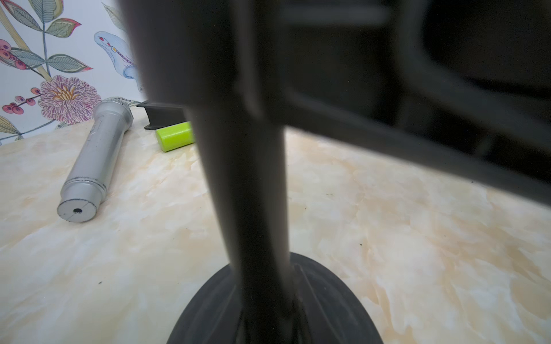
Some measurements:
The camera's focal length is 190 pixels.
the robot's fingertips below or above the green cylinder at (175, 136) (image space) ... Below.
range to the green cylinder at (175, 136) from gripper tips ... 24 cm.
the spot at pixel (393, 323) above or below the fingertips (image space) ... Below.
